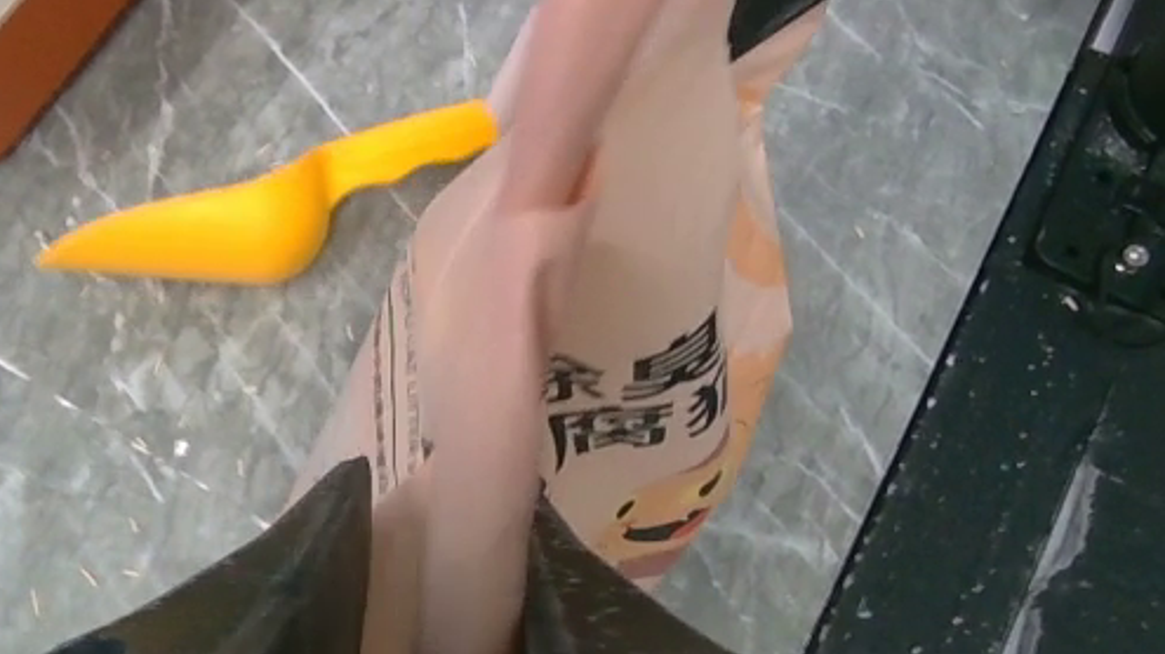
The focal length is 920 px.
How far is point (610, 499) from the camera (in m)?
0.228
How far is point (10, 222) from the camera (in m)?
0.418
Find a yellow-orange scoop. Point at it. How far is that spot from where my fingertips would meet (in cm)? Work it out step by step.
Where the fingertips would meet: at (433, 487), depth ≈ 14.9 cm
Yellow-orange scoop: at (255, 231), depth ≈ 36.8 cm
Ahead = object depth - fingertip depth = 36.8 - 14.9 = 21.9 cm
Right of the fingertips ≈ -8.0 cm
Down from the fingertips ≈ -7.6 cm
Straight-line distance = sqrt(ahead^2 + right^2 + down^2) = sqrt(21.9^2 + (-8.0)^2 + (-7.6)^2) = 24.5 cm
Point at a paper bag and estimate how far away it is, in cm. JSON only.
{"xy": [610, 408], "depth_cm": 18.9}
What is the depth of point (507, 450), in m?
0.115
